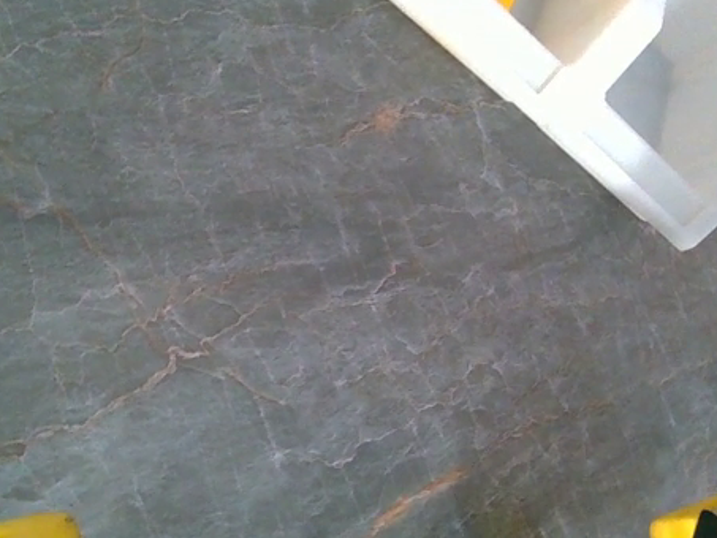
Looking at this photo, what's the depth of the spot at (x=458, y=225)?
~30.7 cm.
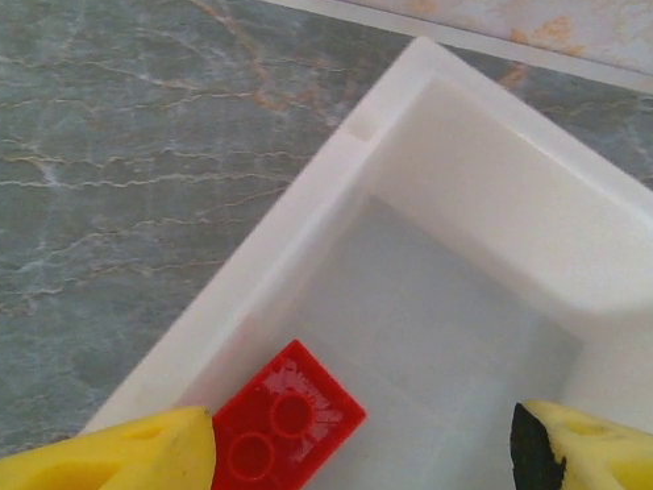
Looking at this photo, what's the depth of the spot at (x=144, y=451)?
~7.5 cm.
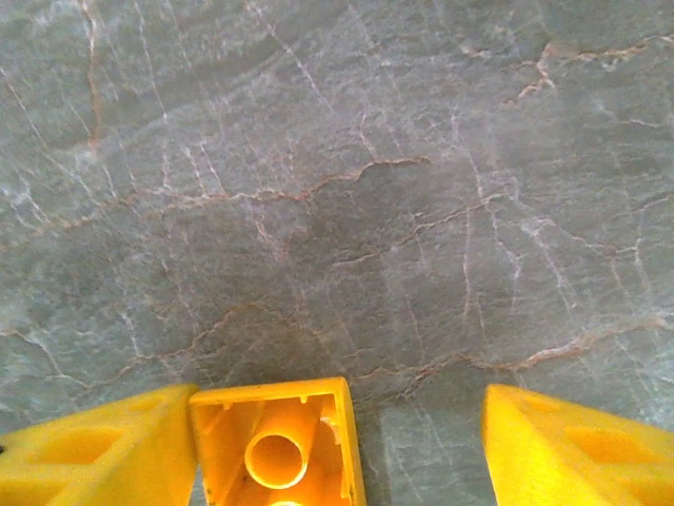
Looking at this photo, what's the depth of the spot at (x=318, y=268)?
~10.2 cm.
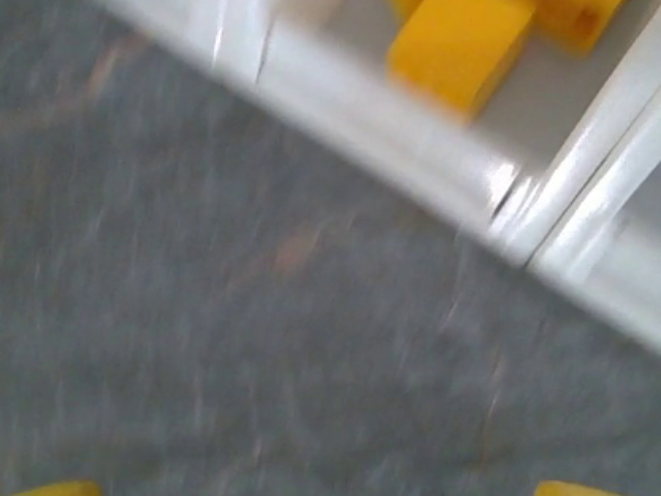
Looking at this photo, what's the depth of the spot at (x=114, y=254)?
~24.3 cm.
